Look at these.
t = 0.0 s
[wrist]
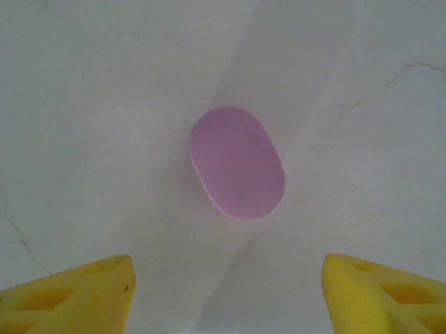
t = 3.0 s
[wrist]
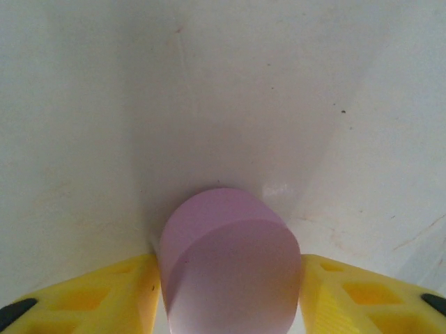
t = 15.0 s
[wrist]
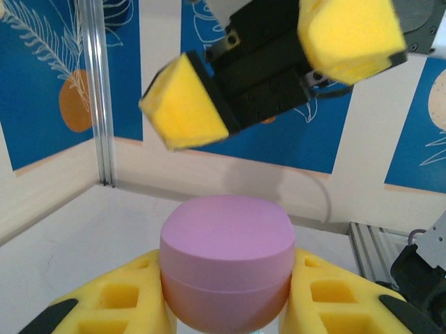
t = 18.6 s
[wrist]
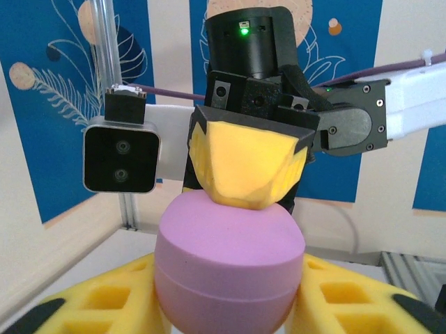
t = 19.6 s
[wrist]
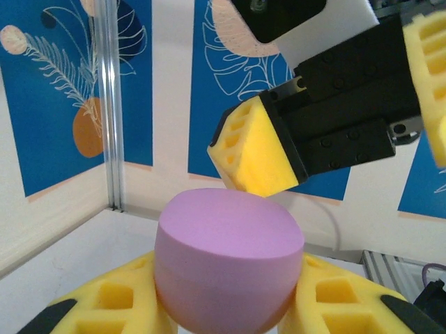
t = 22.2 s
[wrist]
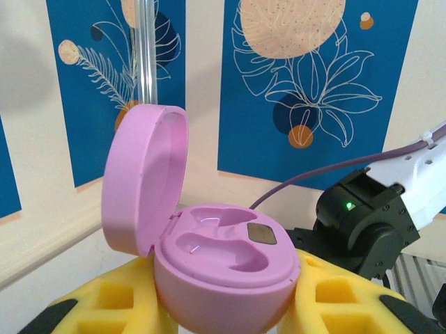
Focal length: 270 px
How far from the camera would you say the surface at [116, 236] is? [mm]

66 millimetres

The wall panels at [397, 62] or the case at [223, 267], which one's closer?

the case

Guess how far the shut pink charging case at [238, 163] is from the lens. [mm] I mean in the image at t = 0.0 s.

135 millimetres

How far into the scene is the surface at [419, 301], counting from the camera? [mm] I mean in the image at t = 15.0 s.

365 millimetres

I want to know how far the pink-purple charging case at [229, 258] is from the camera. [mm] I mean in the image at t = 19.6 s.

57 millimetres

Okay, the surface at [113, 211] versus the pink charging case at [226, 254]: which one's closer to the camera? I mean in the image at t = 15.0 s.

the pink charging case at [226, 254]

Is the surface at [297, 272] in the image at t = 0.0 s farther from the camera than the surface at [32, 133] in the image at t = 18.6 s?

nope

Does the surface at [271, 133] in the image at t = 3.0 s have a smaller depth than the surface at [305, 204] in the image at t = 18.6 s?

yep

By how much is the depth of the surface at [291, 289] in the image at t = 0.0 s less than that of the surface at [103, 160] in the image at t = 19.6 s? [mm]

644 millimetres

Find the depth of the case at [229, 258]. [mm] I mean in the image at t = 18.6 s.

57 millimetres

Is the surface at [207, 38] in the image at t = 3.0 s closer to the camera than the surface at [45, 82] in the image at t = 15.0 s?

yep

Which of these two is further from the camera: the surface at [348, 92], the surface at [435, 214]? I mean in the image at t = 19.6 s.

the surface at [435, 214]

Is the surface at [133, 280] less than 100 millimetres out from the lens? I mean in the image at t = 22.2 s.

yep

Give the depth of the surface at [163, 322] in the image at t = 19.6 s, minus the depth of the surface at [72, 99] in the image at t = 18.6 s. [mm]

-588 millimetres

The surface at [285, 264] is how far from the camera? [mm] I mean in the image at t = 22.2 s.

67 millimetres

